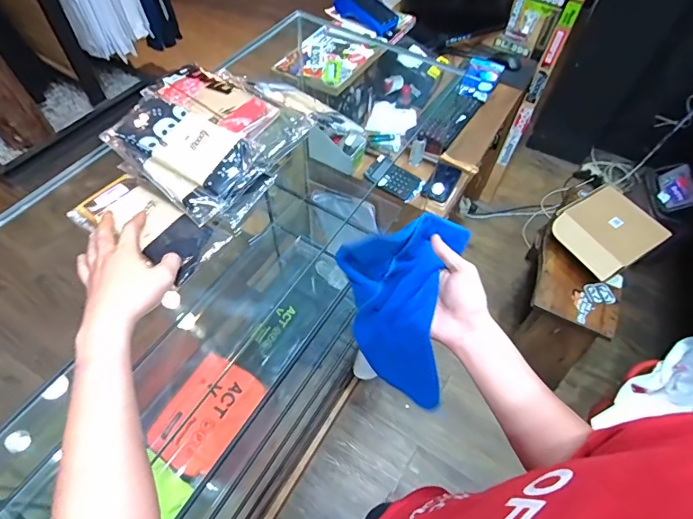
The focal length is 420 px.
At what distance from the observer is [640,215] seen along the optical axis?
1.360 meters

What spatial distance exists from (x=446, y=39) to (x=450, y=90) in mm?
332

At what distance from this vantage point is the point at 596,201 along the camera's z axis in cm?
137.3

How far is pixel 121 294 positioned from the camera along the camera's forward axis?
1.415 feet

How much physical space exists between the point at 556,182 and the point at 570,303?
3.556 ft

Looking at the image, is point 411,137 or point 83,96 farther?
point 83,96

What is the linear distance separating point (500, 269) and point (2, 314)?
218.7cm

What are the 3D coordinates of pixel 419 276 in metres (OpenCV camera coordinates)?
(0.085, 0.019, 0.488)

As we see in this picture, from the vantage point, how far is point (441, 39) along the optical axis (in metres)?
1.565

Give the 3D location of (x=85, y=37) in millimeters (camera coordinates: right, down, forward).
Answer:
(-1289, -1096, 2066)

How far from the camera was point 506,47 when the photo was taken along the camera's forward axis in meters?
1.592

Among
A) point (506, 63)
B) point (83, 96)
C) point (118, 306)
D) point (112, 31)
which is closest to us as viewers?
point (118, 306)

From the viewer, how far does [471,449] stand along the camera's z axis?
56.88 inches

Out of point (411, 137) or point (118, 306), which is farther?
point (411, 137)

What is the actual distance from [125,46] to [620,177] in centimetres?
268.1

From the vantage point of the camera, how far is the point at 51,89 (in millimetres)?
2291

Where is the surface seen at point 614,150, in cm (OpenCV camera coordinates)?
(143.3, -58.4, 223.4)

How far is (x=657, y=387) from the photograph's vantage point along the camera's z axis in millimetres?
1303

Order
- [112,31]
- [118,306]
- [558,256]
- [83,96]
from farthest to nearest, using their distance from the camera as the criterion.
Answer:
[83,96] → [112,31] → [558,256] → [118,306]

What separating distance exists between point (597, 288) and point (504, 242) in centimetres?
71.2

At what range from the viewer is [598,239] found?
1.320m

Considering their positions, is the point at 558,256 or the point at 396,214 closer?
the point at 396,214

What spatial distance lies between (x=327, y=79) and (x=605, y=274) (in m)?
0.999
